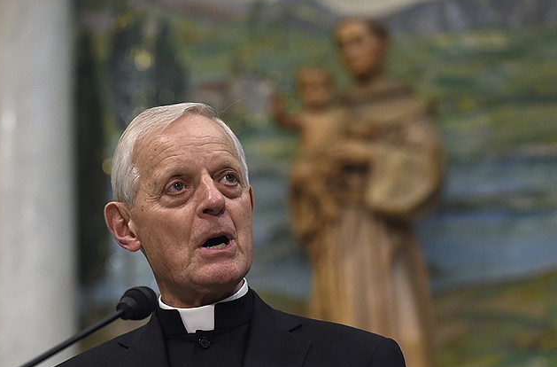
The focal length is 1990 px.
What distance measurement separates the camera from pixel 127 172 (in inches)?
200

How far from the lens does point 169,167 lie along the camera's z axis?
190 inches

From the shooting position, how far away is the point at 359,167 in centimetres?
1376

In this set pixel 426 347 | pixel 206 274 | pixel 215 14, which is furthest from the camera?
pixel 215 14

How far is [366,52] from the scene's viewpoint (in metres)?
14.4

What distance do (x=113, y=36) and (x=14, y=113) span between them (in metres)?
2.09

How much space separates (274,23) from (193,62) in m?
0.75

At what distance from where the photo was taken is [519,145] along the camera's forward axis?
15119 mm

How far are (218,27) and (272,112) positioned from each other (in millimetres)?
1319

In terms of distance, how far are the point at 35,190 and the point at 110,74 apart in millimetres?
2120

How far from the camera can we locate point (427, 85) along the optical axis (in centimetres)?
1534

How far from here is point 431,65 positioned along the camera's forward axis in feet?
50.7

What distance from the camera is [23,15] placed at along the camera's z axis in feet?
45.9

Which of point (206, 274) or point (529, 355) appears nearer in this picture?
point (206, 274)

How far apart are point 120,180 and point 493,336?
380 inches

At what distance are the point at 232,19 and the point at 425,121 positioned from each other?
2.38 m

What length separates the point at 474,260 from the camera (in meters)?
14.9

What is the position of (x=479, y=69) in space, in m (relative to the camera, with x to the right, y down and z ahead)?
(1.55, -0.88, 15.37)

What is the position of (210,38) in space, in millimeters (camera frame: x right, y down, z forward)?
(-539, -1145, 15769)

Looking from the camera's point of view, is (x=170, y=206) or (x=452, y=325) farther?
(x=452, y=325)

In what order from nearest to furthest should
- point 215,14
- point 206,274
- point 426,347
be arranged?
point 206,274 → point 426,347 → point 215,14

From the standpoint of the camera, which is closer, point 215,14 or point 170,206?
point 170,206

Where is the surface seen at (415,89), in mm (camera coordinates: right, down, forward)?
(1044, -711, 15149)
